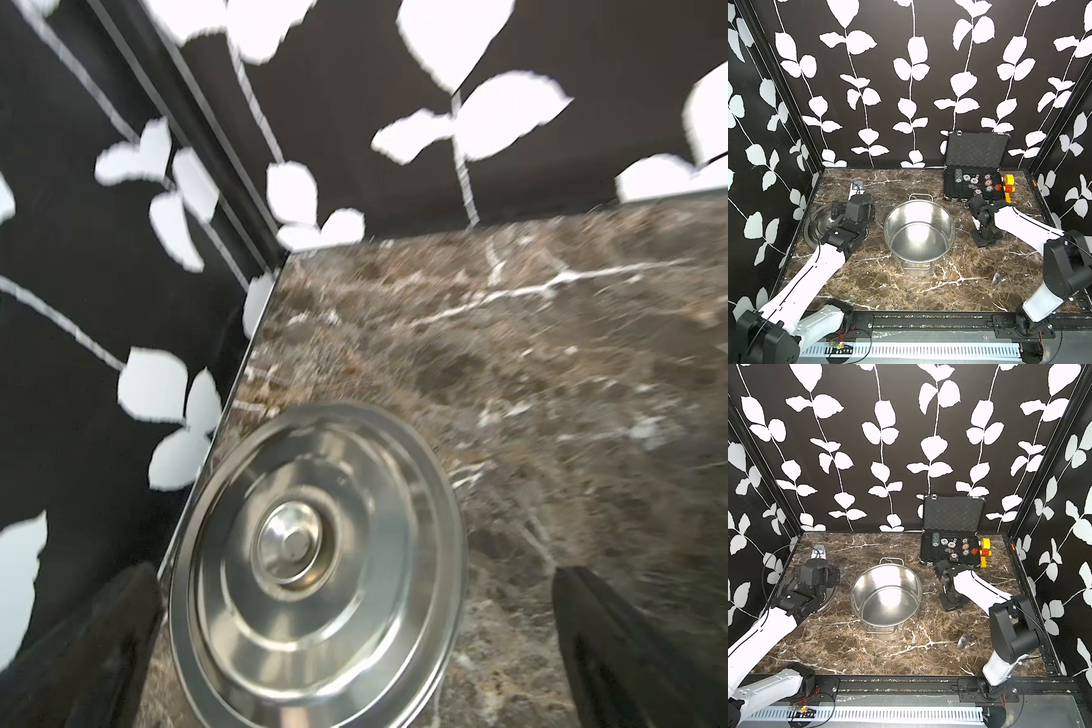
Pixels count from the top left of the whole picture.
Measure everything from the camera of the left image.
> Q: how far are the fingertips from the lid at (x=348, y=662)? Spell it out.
Two hundred forty-four millimetres.
